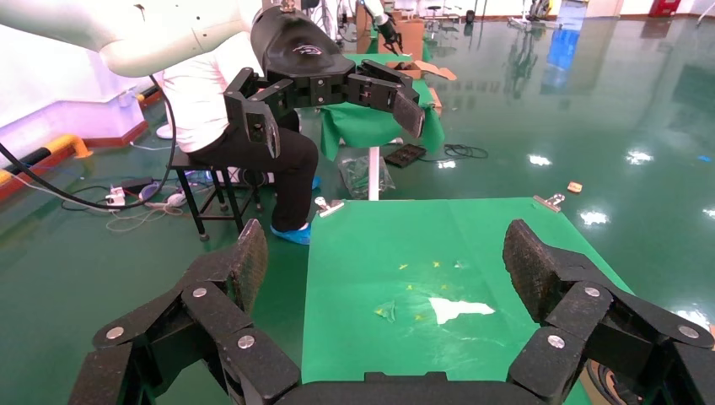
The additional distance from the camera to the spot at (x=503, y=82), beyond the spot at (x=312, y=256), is 3.40 m.
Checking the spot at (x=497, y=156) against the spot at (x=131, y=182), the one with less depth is the spot at (x=131, y=182).
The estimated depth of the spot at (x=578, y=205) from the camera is 2.26 m.
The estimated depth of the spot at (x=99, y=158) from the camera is 2.65 m.
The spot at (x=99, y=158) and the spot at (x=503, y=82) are 3.98 m apart.
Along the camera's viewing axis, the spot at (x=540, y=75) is 4.31 m out.
